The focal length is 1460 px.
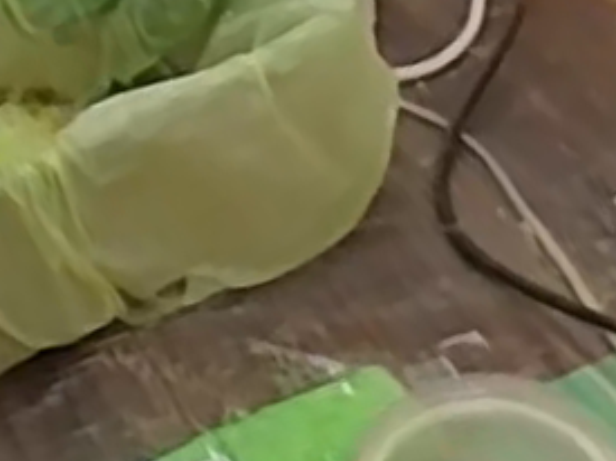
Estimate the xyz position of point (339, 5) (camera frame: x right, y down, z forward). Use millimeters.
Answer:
(14, -105, 688)

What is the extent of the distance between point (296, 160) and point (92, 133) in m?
0.104

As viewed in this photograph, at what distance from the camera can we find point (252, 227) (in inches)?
27.59

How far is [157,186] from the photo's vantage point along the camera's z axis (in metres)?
0.668

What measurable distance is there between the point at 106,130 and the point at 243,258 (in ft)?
0.327

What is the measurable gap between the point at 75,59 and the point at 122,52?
0.025 meters

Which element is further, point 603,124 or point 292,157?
point 603,124

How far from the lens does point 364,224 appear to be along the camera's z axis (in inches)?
29.52

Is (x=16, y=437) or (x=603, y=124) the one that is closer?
(x=16, y=437)

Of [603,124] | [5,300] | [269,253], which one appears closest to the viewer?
[5,300]

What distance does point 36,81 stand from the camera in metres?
0.761

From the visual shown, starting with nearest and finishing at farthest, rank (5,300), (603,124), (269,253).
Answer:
(5,300), (269,253), (603,124)

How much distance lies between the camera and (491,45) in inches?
34.49

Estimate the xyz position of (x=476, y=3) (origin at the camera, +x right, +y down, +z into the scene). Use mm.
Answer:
(102, -139, 908)

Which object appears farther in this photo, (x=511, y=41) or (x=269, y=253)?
(x=511, y=41)

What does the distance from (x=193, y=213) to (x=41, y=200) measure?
0.082m

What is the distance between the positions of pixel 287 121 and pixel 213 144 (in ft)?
0.139

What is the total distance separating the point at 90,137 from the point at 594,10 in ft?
1.197

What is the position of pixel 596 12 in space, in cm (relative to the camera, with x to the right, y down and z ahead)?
(16.9, -12.8, 87.9)

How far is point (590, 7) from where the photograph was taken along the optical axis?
0.888m

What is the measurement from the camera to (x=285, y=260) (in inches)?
28.41

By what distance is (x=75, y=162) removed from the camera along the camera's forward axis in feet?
2.101

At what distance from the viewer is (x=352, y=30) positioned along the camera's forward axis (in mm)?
685
